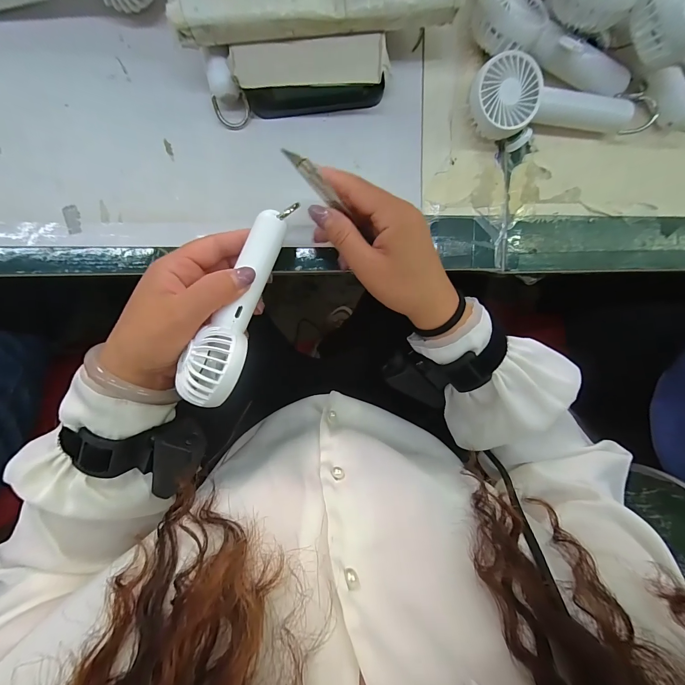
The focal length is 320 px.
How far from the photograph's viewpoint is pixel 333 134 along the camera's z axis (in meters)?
0.293

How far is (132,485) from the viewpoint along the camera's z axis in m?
0.253

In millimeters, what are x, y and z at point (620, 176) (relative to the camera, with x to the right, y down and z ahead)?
(265, -159, 302)

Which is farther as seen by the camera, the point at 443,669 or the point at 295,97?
the point at 295,97

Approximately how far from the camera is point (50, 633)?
0.548 feet

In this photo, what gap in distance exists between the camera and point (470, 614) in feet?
0.546

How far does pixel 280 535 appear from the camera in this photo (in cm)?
18.6

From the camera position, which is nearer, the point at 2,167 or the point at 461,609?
the point at 461,609

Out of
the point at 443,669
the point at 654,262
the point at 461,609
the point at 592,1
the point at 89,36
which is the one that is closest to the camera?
the point at 443,669

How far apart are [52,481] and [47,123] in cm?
28.7

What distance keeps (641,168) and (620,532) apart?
0.325 meters

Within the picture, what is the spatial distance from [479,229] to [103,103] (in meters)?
0.347

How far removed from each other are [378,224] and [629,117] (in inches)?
10.31

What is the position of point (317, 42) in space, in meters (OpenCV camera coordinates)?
(-0.019, -0.233, 0.246)

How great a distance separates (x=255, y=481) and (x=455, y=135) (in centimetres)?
33.3

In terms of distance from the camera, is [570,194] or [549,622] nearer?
[549,622]

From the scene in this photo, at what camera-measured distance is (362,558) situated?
0.631 feet

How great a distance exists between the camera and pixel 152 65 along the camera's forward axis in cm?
26.6

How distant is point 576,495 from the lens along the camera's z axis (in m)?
0.243

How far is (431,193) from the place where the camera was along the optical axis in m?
0.293

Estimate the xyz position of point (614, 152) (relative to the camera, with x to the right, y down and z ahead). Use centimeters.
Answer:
(25.7, -17.9, 29.9)

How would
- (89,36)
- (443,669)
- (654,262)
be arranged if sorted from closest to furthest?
(443,669) → (89,36) → (654,262)

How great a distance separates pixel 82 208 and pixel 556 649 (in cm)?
43.4
